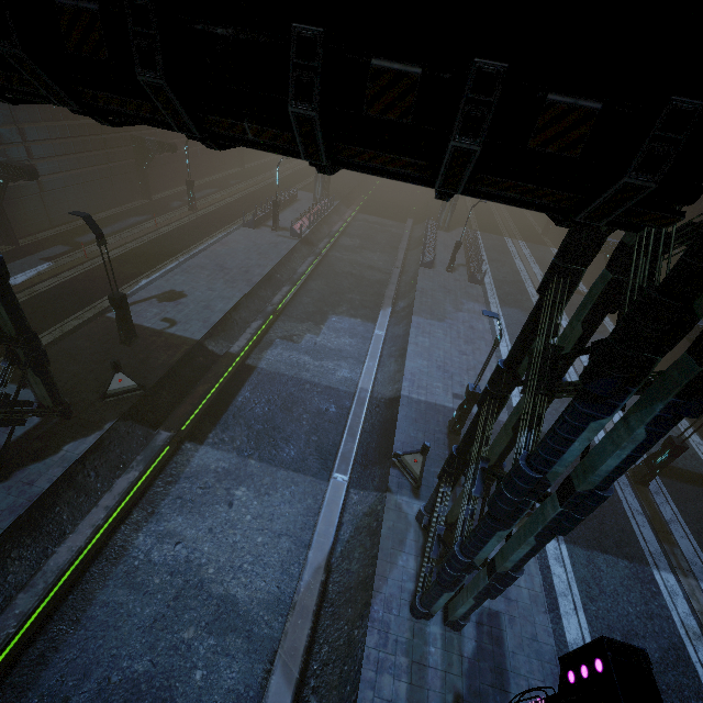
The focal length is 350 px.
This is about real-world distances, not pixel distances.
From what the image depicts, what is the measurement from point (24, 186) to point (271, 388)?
20300 millimetres

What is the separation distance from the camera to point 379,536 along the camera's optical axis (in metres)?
11.0

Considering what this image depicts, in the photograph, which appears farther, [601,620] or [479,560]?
[601,620]

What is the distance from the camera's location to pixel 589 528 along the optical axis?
12.3 metres

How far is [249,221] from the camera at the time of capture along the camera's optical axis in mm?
28922

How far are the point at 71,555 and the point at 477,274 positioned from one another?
2845 centimetres

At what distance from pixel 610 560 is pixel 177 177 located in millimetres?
41919

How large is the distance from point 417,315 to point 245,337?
10.6 meters

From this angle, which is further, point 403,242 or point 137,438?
point 403,242

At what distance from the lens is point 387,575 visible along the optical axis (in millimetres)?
10078

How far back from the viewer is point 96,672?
8391mm

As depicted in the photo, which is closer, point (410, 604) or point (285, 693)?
point (285, 693)

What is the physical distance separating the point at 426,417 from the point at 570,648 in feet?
26.8

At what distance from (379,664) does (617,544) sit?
30.0 ft

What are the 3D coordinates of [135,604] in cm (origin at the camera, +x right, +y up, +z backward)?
(-584, -685, -952)

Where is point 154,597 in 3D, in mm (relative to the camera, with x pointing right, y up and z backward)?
(-5447, -6782, -9711)

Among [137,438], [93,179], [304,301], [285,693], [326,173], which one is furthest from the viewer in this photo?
[93,179]

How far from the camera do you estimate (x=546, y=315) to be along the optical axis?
6.57 metres

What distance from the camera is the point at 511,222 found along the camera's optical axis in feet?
148

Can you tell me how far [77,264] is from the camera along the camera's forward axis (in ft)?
67.5

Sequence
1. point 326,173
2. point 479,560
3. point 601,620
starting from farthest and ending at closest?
point 601,620 → point 479,560 → point 326,173

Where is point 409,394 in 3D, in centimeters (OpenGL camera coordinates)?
(266, -200, -1623)

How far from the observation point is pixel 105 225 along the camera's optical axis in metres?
25.3
